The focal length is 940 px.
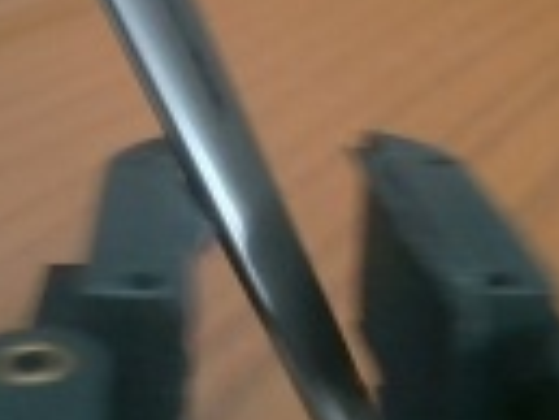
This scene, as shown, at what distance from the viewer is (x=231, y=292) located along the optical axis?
0.511ft

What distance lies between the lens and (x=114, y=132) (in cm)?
16.8

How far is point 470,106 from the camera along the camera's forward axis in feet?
0.66

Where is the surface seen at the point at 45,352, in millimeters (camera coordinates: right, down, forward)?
(-18, 11, 72)

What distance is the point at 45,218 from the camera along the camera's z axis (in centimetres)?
15.4

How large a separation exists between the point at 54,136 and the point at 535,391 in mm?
108

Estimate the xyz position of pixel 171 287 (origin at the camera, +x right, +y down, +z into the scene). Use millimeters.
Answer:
(-9, 6, 76)

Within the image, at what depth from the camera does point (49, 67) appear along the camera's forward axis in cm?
17.1

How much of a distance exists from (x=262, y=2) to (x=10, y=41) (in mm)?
56

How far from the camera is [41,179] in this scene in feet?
0.52

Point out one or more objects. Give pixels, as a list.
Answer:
- fork handle (214, 162)

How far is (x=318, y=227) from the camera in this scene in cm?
17.1

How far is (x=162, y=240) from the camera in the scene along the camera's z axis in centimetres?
8.3
